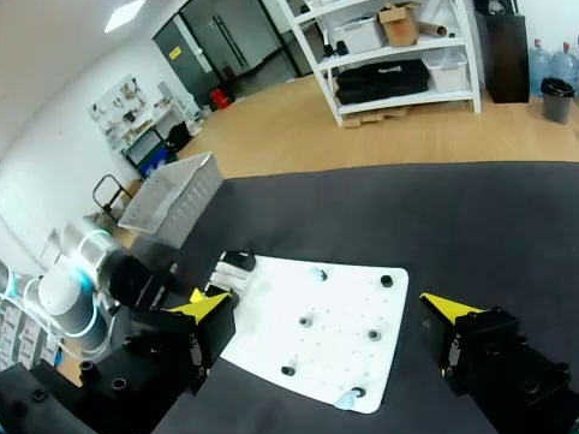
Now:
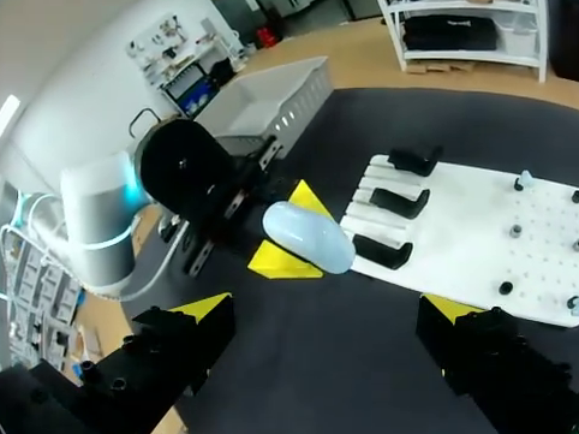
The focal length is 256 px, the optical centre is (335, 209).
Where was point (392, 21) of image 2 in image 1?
[323, 78]
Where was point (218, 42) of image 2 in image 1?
[174, 106]
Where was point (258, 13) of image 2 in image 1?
[211, 75]
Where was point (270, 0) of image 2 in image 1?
[224, 60]
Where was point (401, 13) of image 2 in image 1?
[335, 69]
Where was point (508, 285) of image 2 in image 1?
[288, 369]
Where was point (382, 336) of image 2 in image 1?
[213, 393]
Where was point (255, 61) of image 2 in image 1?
[210, 124]
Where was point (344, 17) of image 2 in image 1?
[290, 74]
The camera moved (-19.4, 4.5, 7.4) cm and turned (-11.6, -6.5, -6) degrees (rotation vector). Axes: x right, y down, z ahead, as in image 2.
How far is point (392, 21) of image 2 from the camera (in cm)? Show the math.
In image 1: (323, 78)
Lens distortion: too large to triangulate
Depth ~ 144.0 cm
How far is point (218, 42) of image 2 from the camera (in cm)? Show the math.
In image 1: (174, 106)
Lens distortion: too large to triangulate
Depth ~ 331.7 cm
